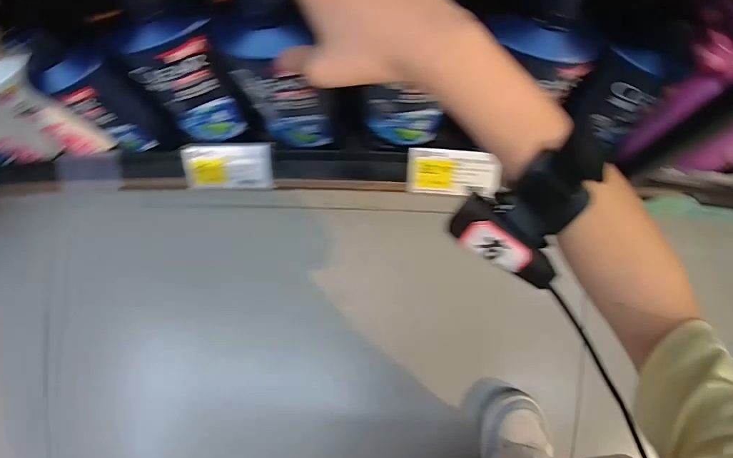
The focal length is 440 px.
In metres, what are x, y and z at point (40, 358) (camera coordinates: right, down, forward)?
(-0.514, 0.203, 0.531)

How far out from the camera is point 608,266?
0.652 feet

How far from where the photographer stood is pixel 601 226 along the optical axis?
0.194 metres

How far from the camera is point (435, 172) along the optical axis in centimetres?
44.7

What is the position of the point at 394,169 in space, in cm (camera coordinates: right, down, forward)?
(3.3, -7.0, 50.9)

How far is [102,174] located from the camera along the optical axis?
453 mm

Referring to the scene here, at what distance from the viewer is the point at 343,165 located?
51.4 cm

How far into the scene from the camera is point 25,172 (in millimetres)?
503

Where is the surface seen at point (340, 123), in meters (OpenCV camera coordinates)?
(-0.027, -0.110, 0.452)

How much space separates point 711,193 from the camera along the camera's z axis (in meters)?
0.420

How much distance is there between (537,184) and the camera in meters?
0.205

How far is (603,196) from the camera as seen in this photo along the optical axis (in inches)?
7.50
